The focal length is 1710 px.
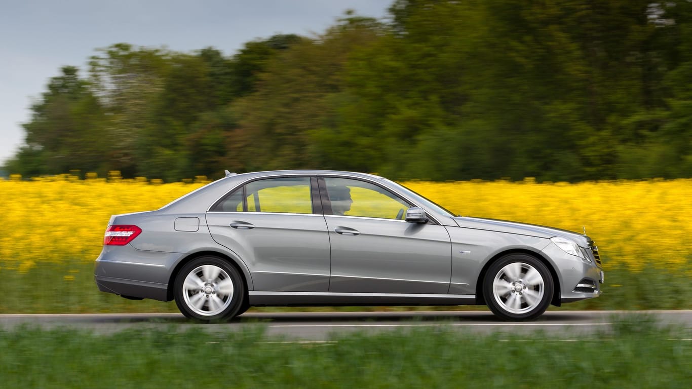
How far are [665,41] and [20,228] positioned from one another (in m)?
36.6

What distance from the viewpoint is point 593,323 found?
54.7 ft

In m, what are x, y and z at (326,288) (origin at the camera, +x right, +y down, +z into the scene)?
(-0.19, 0.93, 16.97)

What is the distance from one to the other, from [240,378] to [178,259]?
651 centimetres

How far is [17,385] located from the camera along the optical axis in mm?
10383

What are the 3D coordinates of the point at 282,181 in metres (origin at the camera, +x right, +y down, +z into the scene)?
(-0.65, -0.14, 17.56)

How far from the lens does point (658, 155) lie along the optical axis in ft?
177

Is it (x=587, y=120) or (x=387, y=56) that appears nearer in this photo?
(x=587, y=120)

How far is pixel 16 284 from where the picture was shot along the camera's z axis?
22.5 meters

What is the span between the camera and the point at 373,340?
12500mm

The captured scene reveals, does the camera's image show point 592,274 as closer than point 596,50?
Yes

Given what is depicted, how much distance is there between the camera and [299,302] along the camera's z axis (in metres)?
17.0

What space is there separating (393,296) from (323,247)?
837 millimetres

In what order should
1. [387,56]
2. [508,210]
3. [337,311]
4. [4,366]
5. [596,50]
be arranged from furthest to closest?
[387,56] > [596,50] > [508,210] > [337,311] > [4,366]

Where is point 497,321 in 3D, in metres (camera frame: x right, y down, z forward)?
(1.54, 1.29, 17.33)

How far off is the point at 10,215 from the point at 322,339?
49.8ft

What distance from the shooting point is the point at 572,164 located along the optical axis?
60.4 metres

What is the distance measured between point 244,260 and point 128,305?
4.89 m

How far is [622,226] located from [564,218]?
1.79m

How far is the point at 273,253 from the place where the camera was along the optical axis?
668 inches

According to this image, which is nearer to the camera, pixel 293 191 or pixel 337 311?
pixel 293 191

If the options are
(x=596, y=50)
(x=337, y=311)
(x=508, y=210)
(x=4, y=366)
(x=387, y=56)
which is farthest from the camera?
(x=387, y=56)

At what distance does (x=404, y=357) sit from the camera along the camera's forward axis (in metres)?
11.5
